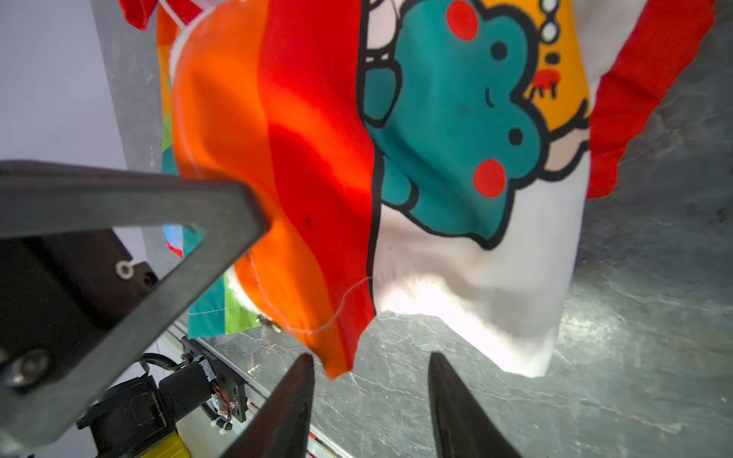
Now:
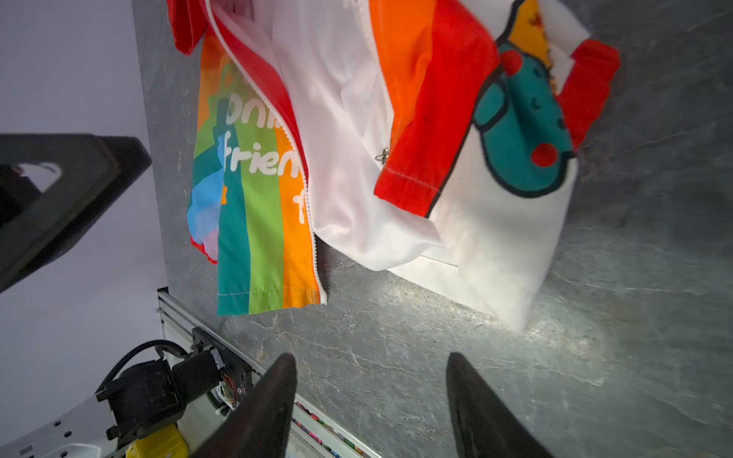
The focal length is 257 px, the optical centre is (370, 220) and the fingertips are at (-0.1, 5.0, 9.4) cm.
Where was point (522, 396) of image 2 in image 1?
[562, 437]
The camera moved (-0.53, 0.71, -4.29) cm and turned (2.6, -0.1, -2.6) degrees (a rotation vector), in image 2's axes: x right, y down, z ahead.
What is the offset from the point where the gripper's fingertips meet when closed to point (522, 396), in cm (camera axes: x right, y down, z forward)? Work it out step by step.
Same point in image 1: (562, 437)
Lens distortion: small
With the camera's turn undone = (562, 437) rotated by (-2.6, 0.1, 2.6) degrees = (560, 467)
Shift in y = 467 − 396 = 71 px
Pixels from centre = 467 − 220 = 247 px
Depth = (focal length × move down − pixels from centre × move ahead) ÷ shift = (257 × 0.71 − 247 × (-4.29)) ÷ 71 = (182.47 − (-1059.63)) ÷ 71 = 1242.1 ÷ 71 = 17.5 cm
Right of the camera ≈ 10.3 cm
Down from the camera ≈ 11.2 cm
Offset = (right, down, depth) − fingertips = (10.3, 11.2, 17.5) − (-0.1, 5.0, 9.4) = (10.4, 6.2, 8.1) cm
Between the fingers? no
